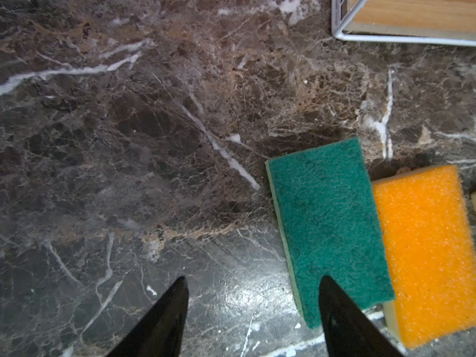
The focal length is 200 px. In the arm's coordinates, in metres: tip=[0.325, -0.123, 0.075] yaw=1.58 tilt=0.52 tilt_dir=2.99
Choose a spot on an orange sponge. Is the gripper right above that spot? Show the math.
Orange sponge: at (430, 253)
Spot straight below the gripper: (242, 245)
Error right in the picture ≈ 0.140 m
Error up in the picture ≈ -0.004 m
Picture right, in the arm's axes = (cos(yaw), sin(yaw)) = (cos(1.58), sin(1.58)) = (-0.009, 1.000)
Picture up, in the arm's axes = (-sin(yaw), cos(yaw)) = (-1.000, -0.009)
Move = error right × picture right + error up × picture up = 0.140 × (-0.009, 1.000) + (-0.004) × (-1.000, -0.009) = (0.003, 0.140) m
Target = tip + move = (0.325, -0.123) + (0.003, 0.140) = (0.328, 0.017) m
Distance to move = √(0.003² + 0.140²) = 0.140 m
Lined up (within 0.02 m)? 0.140 ≥ 0.02, so no
